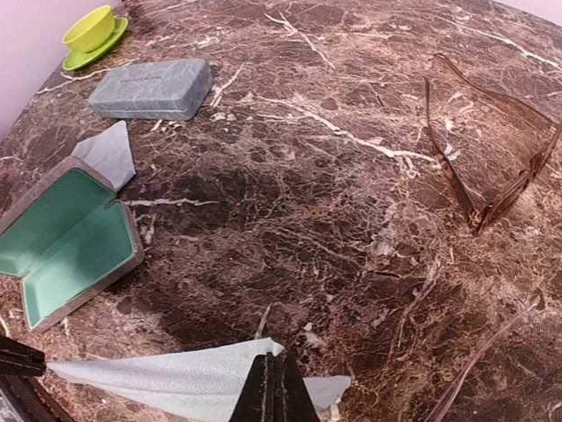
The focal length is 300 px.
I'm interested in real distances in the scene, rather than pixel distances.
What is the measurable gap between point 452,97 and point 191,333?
0.317 meters

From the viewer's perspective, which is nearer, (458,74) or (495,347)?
(495,347)

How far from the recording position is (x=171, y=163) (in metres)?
0.279

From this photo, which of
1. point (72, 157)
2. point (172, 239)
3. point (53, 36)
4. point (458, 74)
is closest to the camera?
point (72, 157)

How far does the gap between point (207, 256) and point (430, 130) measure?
21.9 cm

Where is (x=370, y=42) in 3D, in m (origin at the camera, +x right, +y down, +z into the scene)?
(0.106, -0.197, 0.308)

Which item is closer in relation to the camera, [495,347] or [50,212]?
[495,347]

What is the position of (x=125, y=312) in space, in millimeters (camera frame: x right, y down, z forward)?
(-130, 85, 222)

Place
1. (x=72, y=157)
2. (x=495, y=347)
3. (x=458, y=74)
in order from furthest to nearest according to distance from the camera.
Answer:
(x=458, y=74)
(x=72, y=157)
(x=495, y=347)

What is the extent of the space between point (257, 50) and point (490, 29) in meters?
0.321

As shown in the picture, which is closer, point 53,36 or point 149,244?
point 149,244

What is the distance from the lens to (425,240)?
206 mm

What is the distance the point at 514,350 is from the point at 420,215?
0.417 feet

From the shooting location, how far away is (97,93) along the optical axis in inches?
12.30

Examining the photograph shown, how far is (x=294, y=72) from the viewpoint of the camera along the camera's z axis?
30.3cm

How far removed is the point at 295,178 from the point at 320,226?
47 mm

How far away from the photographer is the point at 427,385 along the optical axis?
0.535 feet

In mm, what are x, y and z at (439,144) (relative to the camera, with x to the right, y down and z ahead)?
(138, -58, 237)

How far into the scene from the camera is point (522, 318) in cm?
16.5

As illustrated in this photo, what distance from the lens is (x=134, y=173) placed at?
0.923 feet

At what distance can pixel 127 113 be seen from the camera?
0.313m

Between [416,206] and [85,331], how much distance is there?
0.301 meters

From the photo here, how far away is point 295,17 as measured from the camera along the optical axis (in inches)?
13.99
